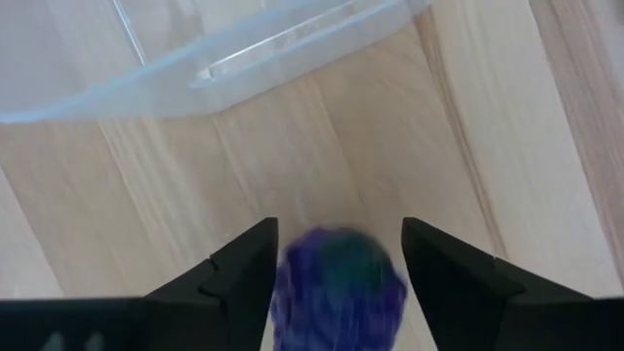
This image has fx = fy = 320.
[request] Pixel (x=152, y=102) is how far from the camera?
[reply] about 13.2 cm
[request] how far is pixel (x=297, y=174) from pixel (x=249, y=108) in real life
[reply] about 3.4 cm
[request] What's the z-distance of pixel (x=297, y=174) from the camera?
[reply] about 13.4 cm
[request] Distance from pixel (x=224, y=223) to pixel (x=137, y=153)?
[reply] about 4.7 cm
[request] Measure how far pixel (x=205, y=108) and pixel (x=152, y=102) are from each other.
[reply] about 2.2 cm
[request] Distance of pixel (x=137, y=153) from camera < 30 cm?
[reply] yes
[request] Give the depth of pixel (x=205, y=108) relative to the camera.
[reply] about 13.2 cm
